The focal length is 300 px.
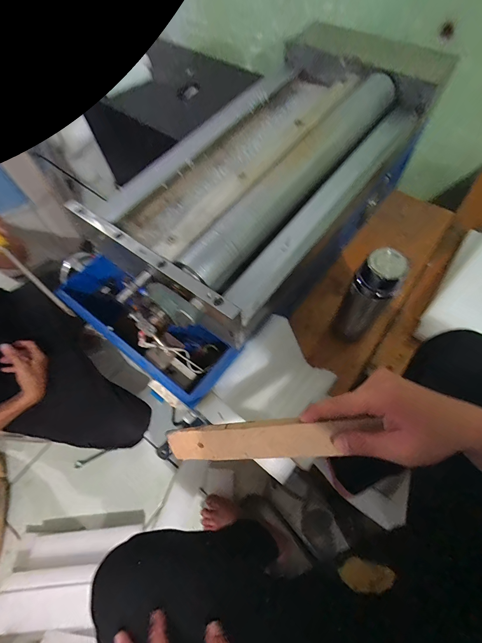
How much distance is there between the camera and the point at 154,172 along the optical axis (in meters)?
0.66

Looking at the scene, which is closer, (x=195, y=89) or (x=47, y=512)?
(x=47, y=512)

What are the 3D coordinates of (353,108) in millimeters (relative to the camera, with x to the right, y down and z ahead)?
(213, -403, 571)

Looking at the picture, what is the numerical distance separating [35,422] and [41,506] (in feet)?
1.05

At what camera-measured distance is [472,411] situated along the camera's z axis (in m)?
0.29

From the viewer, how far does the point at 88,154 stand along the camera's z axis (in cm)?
134.2

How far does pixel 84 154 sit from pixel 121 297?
1.25m

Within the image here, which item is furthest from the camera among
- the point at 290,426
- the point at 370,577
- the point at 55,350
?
the point at 55,350

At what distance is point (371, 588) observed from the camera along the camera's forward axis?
0.45 meters

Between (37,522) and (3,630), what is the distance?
224 mm

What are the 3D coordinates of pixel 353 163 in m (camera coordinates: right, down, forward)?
(0.213, -0.298, 0.569)

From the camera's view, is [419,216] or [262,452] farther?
[419,216]

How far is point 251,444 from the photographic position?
342 millimetres

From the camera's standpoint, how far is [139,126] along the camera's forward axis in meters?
1.01

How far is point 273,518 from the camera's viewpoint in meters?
0.77

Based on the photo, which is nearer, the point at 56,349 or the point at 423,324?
the point at 423,324

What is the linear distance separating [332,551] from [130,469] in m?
0.60

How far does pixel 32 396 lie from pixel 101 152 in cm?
112.6

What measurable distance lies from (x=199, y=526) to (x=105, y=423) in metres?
0.38

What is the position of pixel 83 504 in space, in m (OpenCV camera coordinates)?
(-0.469, 0.544, 0.896)

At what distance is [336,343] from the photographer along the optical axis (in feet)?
2.23

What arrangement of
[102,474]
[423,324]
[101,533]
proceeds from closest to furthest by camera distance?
[423,324] < [101,533] < [102,474]

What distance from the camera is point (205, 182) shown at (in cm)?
59.1
